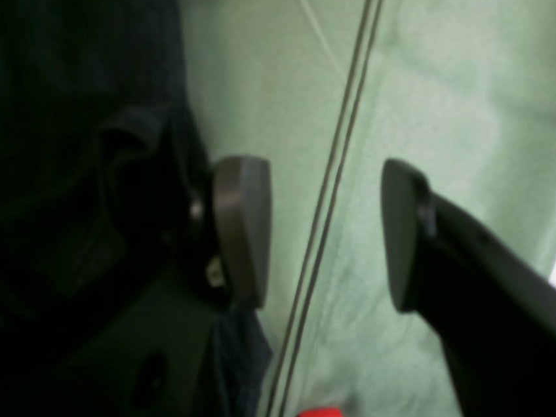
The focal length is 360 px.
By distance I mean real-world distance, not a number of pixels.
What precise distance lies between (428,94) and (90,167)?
0.17 m

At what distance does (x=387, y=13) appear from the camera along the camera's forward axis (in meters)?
0.17

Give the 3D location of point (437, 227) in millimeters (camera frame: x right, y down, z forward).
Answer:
(36, 4, 77)

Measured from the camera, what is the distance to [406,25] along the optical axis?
6.94 inches

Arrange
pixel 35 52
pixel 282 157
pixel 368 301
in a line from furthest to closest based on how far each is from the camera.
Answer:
pixel 368 301 > pixel 282 157 > pixel 35 52

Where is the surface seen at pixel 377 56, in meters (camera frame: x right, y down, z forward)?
(0.050, -0.077, 0.176)

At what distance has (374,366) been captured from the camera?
0.22 m

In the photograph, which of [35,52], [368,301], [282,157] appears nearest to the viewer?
[35,52]

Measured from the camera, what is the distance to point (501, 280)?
0.06 metres

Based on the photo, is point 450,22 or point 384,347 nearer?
point 450,22

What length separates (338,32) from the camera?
0.17 m

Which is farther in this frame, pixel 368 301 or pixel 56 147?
pixel 368 301

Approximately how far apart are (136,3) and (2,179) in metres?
0.08

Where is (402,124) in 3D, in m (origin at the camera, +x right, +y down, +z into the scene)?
(0.068, -0.046, 0.188)

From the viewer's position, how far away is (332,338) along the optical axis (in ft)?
0.68

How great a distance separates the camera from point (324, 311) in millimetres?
202

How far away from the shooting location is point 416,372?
0.23m

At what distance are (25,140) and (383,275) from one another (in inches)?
7.12

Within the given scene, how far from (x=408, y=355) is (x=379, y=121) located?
0.15 m

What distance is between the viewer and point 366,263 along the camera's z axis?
20.3 cm

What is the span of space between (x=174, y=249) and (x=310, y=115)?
0.382 ft

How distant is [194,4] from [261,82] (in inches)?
1.56

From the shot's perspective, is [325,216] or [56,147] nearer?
[56,147]
